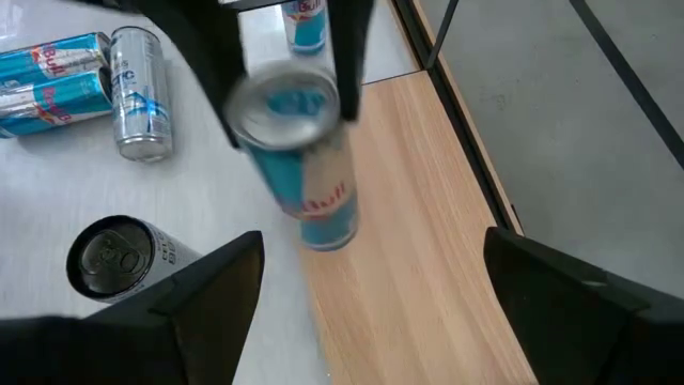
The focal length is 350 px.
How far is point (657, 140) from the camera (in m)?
1.367
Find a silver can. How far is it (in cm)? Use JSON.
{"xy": [124, 256], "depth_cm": 22.6}
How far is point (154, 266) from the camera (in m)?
0.225
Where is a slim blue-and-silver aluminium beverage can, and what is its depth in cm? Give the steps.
Pixel: (41, 106)
Opposite edges: (49, 81), (58, 125)
Apparent size = √((58 - 49)² + (125 - 81)²) = 45 px
Real size ≈ 4.9 cm
Depth = focal length × real size / apparent size = 350 × 4.9 / 45 = 38.1 cm
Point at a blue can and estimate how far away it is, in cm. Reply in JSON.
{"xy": [305, 17], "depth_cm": 40.4}
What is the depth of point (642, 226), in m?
1.251
